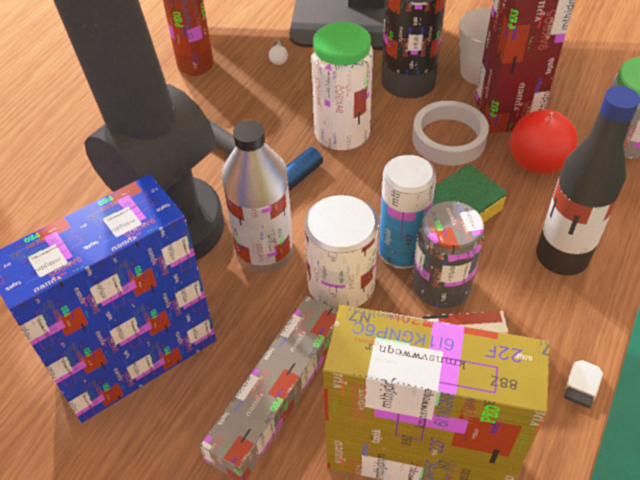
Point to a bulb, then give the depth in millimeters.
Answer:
(278, 53), 1047 millimeters

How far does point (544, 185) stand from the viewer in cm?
91.1

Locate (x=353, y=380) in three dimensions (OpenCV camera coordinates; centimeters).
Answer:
(2.5, 10.4, 55.0)

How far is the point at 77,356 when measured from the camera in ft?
2.160

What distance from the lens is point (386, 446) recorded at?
2.061 feet

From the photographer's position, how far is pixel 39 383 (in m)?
0.759

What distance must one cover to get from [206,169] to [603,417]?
1.772 ft

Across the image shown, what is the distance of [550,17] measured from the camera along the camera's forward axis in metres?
0.836

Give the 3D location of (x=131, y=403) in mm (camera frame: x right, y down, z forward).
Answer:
(-188, 163, 742)

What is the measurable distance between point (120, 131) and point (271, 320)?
25.1 centimetres

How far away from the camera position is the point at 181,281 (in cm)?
68.1

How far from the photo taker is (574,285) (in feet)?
2.684

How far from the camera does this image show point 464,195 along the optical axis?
0.862 metres

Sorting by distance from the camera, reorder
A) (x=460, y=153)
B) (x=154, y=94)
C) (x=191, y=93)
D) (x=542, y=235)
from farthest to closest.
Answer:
(x=191, y=93)
(x=460, y=153)
(x=542, y=235)
(x=154, y=94)

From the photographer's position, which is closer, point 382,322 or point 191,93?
point 382,322

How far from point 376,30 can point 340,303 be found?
0.489 metres

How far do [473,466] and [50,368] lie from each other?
0.371 meters

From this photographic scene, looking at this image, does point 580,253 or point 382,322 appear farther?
point 580,253
